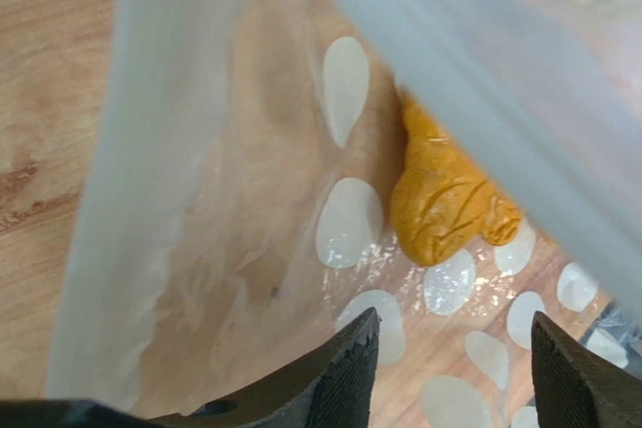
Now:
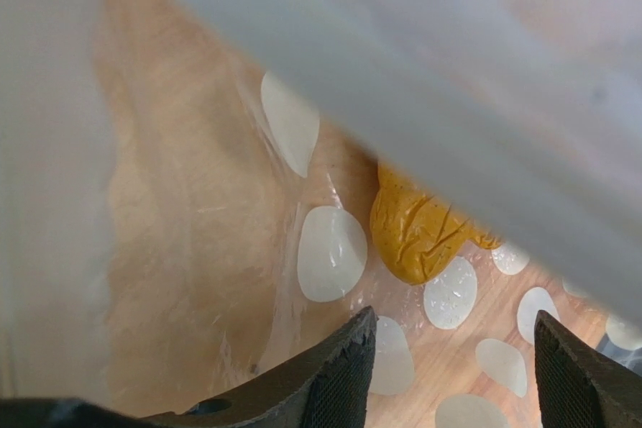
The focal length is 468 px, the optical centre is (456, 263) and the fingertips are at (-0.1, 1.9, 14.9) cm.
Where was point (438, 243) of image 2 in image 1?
[451, 230]
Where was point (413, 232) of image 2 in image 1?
[430, 216]
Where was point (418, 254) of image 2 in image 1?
[432, 237]
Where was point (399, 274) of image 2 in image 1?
[410, 253]
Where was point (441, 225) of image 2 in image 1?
[457, 214]
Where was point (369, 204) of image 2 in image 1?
[393, 183]
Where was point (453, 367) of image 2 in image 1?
[442, 351]
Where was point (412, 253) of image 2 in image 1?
[426, 235]
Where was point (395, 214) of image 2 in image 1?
[416, 196]
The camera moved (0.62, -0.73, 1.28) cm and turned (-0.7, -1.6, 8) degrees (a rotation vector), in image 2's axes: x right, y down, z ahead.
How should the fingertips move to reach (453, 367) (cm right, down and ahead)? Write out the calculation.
In image 1: (442, 351)
Lens distortion: small
Without the rotation = (442, 351) rotated by (0.7, 1.6, -8) degrees = (467, 345)
Disparity in y = 345 - 367 = -22 px
Pixels from centre = 345 - 263 = 82 px
Depth = (focal length * move down - pixels from centre * move ahead) / disparity = (468 * (-0.73) - 82 * 1.28) / (-22) = (-341.64 - 104.96) / (-22) = -446.6 / (-22) = 20.3 cm
Right of the camera = (x - centre x) * depth / focal length = (453 - 456) * 20.3 / 468 = -0.1 cm
Down from the camera = (y - centre y) * depth / focal length = (367 - 263) * 20.3 / 468 = 4.5 cm
Offset = (right, down, depth) - fingertips = (-0.1, 4.5, 20.3) - (-0.1, 1.9, 14.9) = (0.0, 2.6, 5.4) cm
Between the fingers? no
